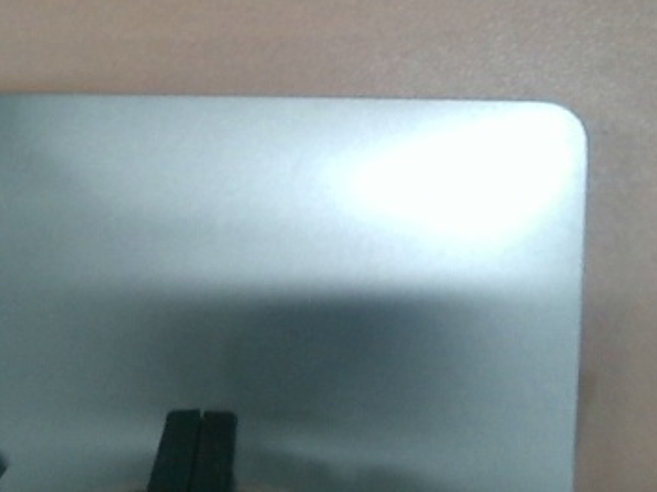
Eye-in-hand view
For this image, determine the depth of the surface at x=102, y=36. Answer in a sentence. In this image, the depth of the surface at x=102, y=36 is roughly 191mm.
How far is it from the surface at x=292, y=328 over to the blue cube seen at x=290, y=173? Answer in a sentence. This image doesn't seem to have a blue cube in it.
What is the depth value of the lid seen at x=120, y=232? Answer in a sentence. Relative to the camera, the lid seen at x=120, y=232 sits at a depth of 182mm.
Let me know whether the surface at x=408, y=277 is farther from the camera than 390mm. No
